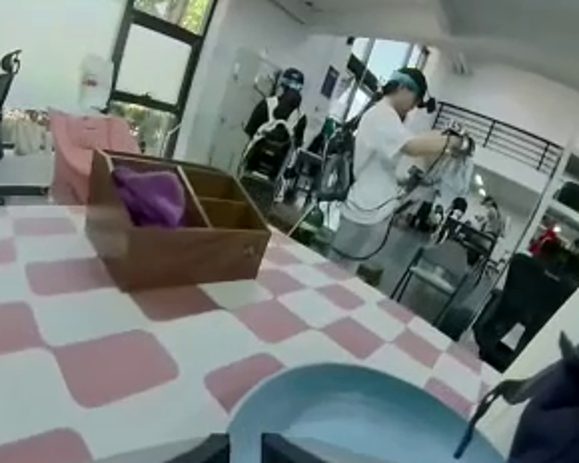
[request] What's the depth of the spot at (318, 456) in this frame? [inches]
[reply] 3.0 in from the camera.
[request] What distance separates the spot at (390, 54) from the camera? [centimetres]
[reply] About 522.0 cm from the camera.
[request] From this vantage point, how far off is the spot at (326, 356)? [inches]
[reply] It's 11.8 in away.
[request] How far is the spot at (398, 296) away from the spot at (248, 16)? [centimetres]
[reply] It's about 348.6 cm.
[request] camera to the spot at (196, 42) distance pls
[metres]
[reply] The spot at (196, 42) sits about 3.191 m away.
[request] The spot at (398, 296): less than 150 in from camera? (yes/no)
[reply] Yes
